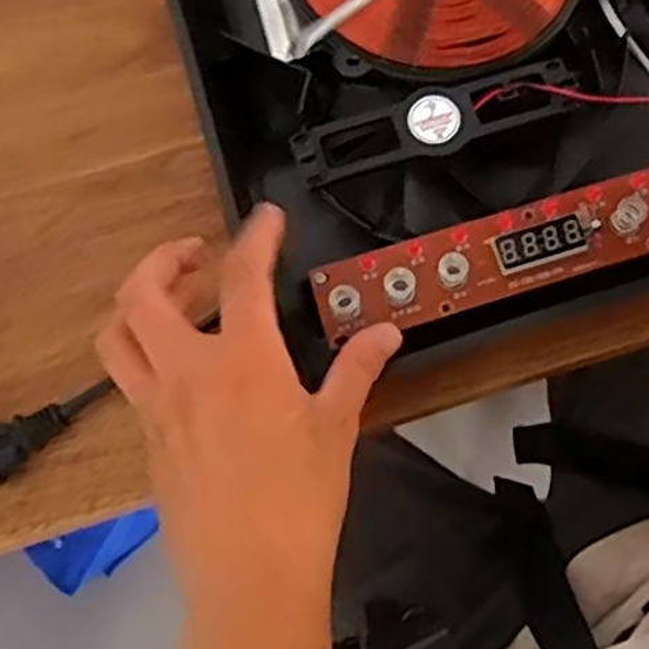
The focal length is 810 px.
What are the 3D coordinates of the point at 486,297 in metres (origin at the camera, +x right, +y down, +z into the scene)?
(0.074, -0.013, 0.362)

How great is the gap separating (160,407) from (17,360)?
14.8cm

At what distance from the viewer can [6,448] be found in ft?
1.338

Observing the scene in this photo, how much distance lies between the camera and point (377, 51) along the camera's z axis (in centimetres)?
38.5

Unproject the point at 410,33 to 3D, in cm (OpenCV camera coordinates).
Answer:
(4.3, -14.4, 38.8)

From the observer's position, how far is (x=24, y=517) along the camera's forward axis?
0.417 meters

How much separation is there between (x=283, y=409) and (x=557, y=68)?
0.718 feet

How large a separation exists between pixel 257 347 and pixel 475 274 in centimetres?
11.1

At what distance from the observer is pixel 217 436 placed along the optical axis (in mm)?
299

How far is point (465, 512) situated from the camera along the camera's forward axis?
59.8cm

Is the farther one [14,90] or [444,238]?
[14,90]

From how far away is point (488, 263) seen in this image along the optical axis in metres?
0.361

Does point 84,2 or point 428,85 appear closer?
point 428,85

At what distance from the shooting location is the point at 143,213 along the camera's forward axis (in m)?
0.441

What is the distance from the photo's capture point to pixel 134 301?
1.056 feet

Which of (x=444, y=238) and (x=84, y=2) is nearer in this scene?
(x=444, y=238)

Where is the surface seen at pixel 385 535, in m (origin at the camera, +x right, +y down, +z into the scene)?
(0.044, 0.140, 0.558)

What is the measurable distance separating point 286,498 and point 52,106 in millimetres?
279

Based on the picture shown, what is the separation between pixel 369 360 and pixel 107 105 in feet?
0.739

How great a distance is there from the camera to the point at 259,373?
306mm

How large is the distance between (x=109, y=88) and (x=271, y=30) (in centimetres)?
9.8
